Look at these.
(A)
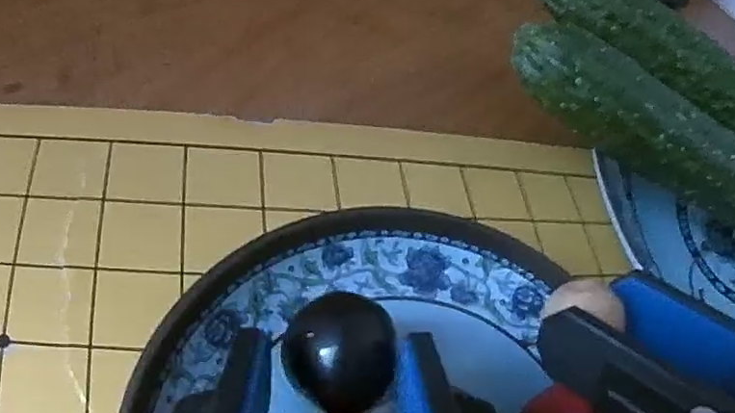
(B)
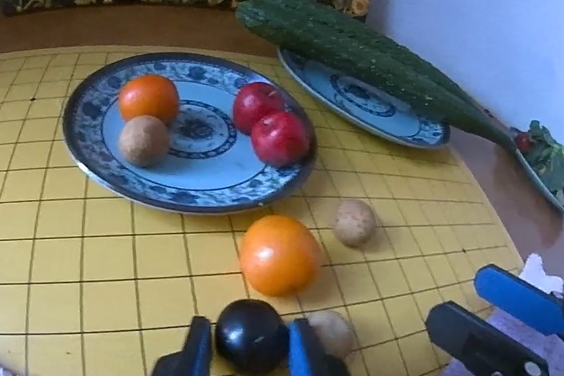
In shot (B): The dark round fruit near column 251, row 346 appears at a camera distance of 0.111 meters.
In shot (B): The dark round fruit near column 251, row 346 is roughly 0.028 meters across.
